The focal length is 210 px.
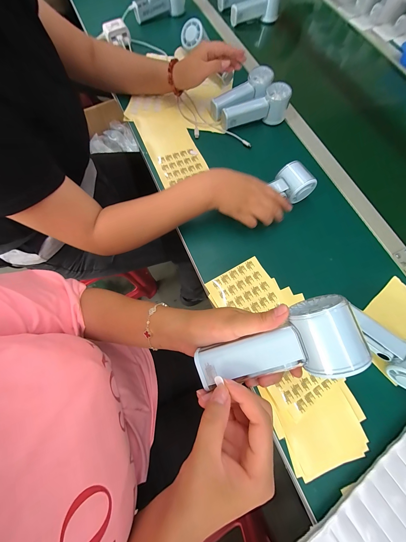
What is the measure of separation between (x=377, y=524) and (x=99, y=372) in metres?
0.395

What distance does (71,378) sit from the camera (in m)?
0.227

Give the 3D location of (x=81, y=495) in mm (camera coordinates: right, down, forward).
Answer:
(-109, 200, 190)

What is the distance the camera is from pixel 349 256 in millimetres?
403

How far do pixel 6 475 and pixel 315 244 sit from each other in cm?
49.0

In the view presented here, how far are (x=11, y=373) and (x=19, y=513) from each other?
0.335 ft

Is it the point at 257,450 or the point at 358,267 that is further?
the point at 358,267

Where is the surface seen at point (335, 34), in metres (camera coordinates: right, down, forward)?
(0.491, -0.872, 0.786)

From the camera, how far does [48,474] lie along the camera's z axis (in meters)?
0.181

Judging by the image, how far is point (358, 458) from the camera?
0.300m

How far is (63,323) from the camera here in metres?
0.289

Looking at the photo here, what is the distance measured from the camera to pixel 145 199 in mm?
350

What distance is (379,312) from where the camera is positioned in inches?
14.56

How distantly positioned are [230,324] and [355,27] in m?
1.093

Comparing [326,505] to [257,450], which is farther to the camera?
[326,505]

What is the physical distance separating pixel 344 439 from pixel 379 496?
6.4 cm

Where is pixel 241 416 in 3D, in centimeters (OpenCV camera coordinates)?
(3.8, 14.1, 20.5)

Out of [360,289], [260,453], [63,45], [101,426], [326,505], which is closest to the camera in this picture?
[260,453]

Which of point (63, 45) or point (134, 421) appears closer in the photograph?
point (134, 421)

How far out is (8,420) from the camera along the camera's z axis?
0.589ft

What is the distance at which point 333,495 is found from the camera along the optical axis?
0.937ft

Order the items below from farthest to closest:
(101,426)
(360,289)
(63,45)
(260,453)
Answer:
(63,45), (360,289), (101,426), (260,453)

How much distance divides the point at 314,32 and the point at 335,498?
1.416m
